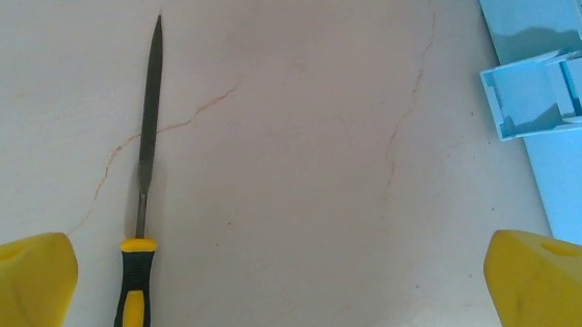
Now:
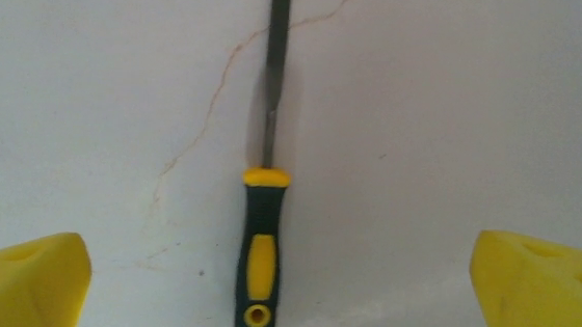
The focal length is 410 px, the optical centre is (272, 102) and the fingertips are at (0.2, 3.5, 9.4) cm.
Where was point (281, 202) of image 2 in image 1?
[150, 264]
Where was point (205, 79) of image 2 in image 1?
[91, 173]
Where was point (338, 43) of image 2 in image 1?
[193, 142]
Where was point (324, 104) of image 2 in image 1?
[184, 187]
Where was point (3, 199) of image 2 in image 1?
out of view
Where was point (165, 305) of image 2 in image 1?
out of view
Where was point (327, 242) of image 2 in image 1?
[189, 295]
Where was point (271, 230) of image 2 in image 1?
[143, 287]
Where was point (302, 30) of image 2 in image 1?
[167, 134]
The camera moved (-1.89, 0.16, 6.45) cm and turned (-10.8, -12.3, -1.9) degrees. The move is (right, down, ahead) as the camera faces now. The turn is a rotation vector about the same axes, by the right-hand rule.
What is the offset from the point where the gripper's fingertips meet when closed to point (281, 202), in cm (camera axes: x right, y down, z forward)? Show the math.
Same point in image 1: (150, 264)
Lens distortion: small
Corrected for the turn = (150, 264) rotated by (10.8, 12.3, 1.9) degrees = (242, 173)
Parallax in x = 242 - 281 = -39 px
Pixels from centre = 242 - 272 = -30 px
Depth = (focal length · move right - pixels from centre · move ahead) / parallax = (410 · (-1.89) - (-30) · 6.45) / (-39) = (-774.9 - (-193.5)) / (-39) = -581.4 / (-39) = 14.9 cm
Right of the camera = (x - centre x) · depth / focal length = (281 - 272) · 14.9 / 410 = 0.3 cm
Down from the camera = (y - centre y) · depth / focal length = (202 - 102) · 14.9 / 410 = 3.6 cm
Offset = (right, down, depth) - fingertips = (0.3, 3.6, 14.9) - (0.2, 3.5, 9.4) = (0.1, 0.1, 5.5) cm
Would closing now pinch that exact spot? no
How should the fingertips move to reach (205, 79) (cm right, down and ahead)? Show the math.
Same point in image 1: (91, 173)
Lens distortion: small
Corrected for the turn = (91, 173) rotated by (10.8, 12.3, 1.9) degrees = (189, 89)
Parallax in x = 189 - 205 = -16 px
Pixels from centre = 189 - 272 = -83 px
Depth = (focal length · move right - pixels from centre · move ahead) / parallax = (410 · (-1.89) - (-83) · 6.45) / (-16) = (-774.9 - (-535.35)) / (-16) = -239.55 / (-16) = 15.0 cm
Right of the camera = (x - centre x) · depth / focal length = (205 - 272) · 15.0 / 410 = -2.5 cm
Down from the camera = (y - centre y) · depth / focal length = (79 - 102) · 15.0 / 410 = -0.8 cm
Offset = (right, down, depth) - fingertips = (-2.5, -0.8, 15.0) - (0.2, 3.5, 9.4) = (-2.7, -4.3, 5.6) cm
Would closing now pinch that exact spot? no
